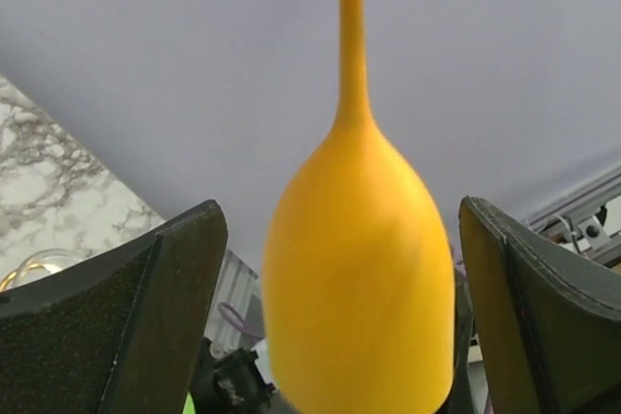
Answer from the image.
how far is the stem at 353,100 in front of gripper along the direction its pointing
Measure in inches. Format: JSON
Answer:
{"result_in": 1.3}
